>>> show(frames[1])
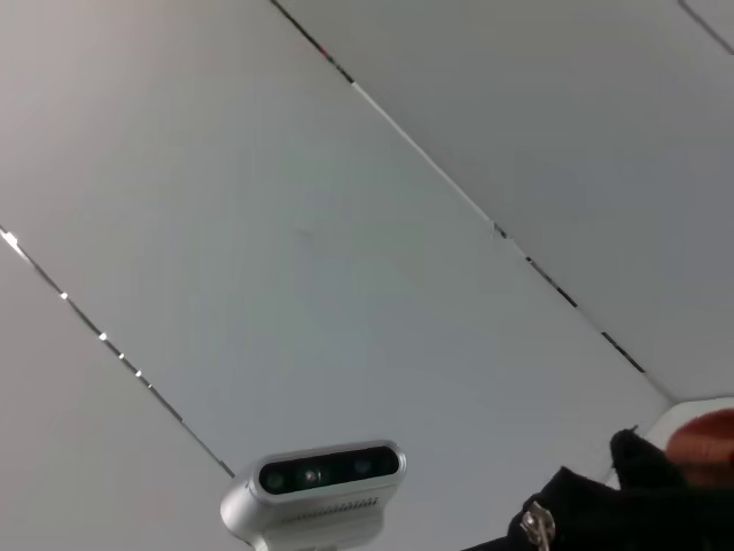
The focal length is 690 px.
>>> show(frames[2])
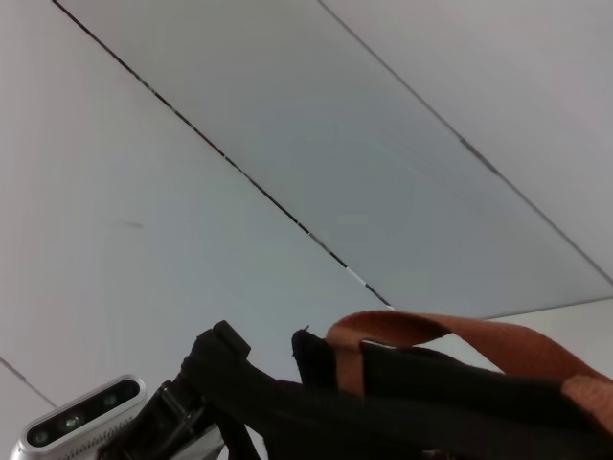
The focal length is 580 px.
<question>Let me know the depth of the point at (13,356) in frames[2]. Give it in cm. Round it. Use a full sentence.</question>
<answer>The estimated depth of the point at (13,356) in frames[2] from the camera is 74 cm.</answer>
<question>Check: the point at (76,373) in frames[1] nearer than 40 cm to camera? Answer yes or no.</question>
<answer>No.</answer>
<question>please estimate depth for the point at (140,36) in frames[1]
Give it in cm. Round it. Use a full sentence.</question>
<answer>From where the picture was taken, the point at (140,36) in frames[1] is about 80 cm away.</answer>
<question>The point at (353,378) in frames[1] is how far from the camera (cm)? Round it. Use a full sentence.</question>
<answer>The point at (353,378) in frames[1] is at a depth of 76 cm.</answer>
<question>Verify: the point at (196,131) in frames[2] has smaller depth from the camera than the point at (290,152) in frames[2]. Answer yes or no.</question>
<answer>No.</answer>
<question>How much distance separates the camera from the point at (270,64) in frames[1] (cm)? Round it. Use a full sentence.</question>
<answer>The point at (270,64) in frames[1] has a depth from the camera of 82 cm.</answer>
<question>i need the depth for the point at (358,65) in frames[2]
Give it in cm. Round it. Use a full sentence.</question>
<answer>The scene depth at the point at (358,65) in frames[2] is 54 cm.</answer>
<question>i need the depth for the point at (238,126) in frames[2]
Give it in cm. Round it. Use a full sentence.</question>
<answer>Relative to the camera, the point at (238,126) in frames[2] sits at a depth of 78 cm.</answer>
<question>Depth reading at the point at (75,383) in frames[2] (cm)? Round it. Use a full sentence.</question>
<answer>From where the picture was taken, the point at (75,383) in frames[2] is about 76 cm away.</answer>
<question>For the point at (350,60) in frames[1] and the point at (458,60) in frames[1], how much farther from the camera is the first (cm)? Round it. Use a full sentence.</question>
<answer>The difference in camera distance, the point at (350,60) in frames[1] minus the point at (458,60) in frames[1], is 15 cm.</answer>
